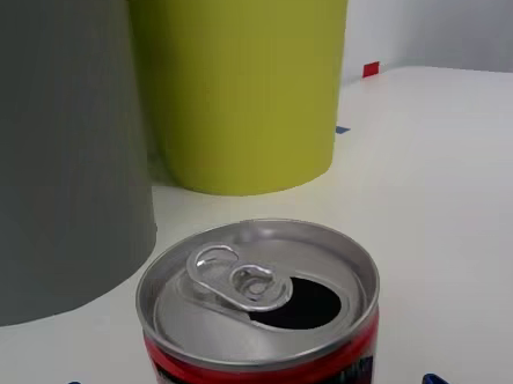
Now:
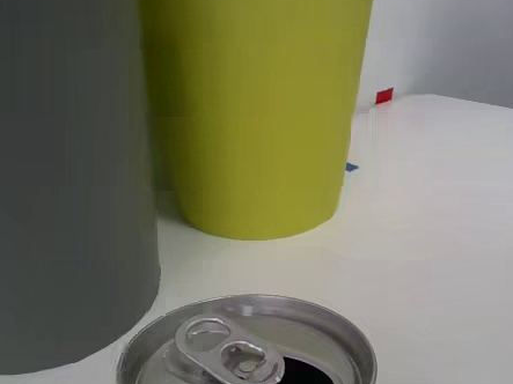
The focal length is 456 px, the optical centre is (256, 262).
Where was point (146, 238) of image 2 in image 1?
[139, 185]
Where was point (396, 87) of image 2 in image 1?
[382, 60]
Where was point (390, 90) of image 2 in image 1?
[377, 64]
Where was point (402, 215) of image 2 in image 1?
[394, 167]
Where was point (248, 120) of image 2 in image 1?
[235, 69]
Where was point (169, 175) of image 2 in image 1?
[160, 138]
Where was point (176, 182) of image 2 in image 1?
[167, 143]
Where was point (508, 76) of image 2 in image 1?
[493, 47]
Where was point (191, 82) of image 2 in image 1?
[176, 33]
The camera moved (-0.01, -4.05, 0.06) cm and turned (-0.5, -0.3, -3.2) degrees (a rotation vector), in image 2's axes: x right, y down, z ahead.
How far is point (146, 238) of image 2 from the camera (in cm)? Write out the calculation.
Same point in image 1: (139, 185)
Lens distortion: small
Without the rotation = (139, 185) rotated by (0.5, 0.3, 3.2) degrees = (146, 175)
Disparity in y = 175 - 238 = -63 px
Pixels from centre = 175 - 262 = -87 px
Depth = (focal length · move down - pixels from centre · move ahead) / disparity = (456 · (-4.05) - (-87) · 0.06) / (-63) = (-1846.8 - (-5.22)) / (-63) = -1841.58 / (-63) = 29.2 cm
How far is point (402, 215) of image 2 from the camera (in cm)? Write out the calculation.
Same point in image 1: (394, 167)
Lens distortion: small
Without the rotation = (394, 167) rotated by (0.5, 0.3, 3.2) degrees = (402, 171)
Disparity in y = 171 - 215 = -44 px
Pixels from centre = 171 - 262 = -91 px
Depth = (focal length · move down - pixels from centre · move ahead) / disparity = (456 · (-4.05) - (-91) · 0.06) / (-44) = (-1846.8 - (-5.46)) / (-44) = -1841.34 / (-44) = 41.8 cm
